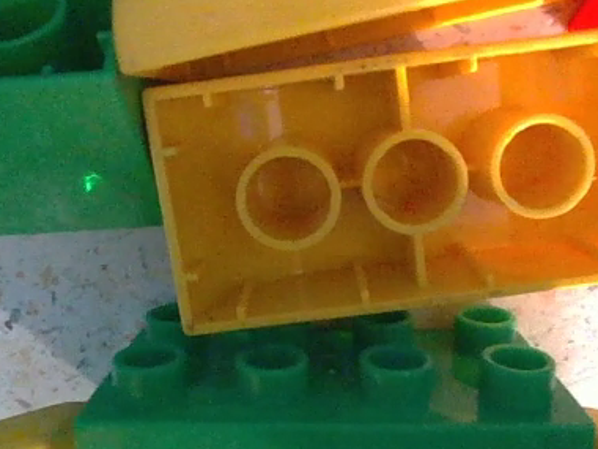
| the yellow brick at (411, 191) camera range | 86 mm |
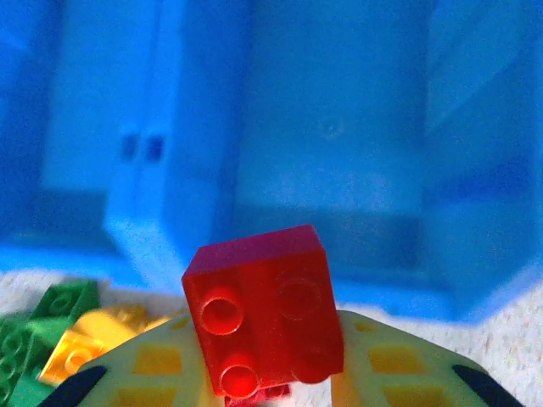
| the spot at pixel (204, 318) camera range | 70 mm |
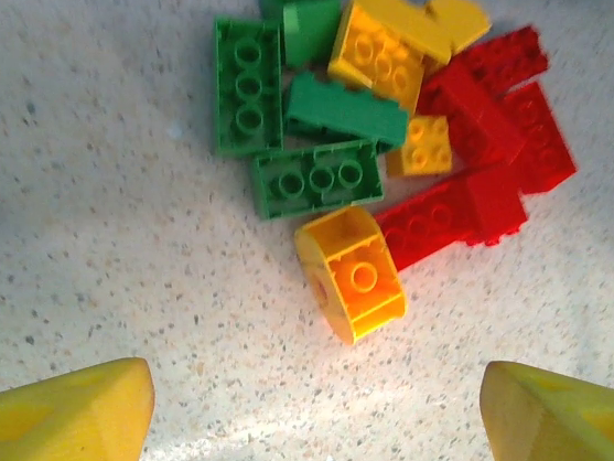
| the spot at pixel (228, 392) camera range | 219 mm |
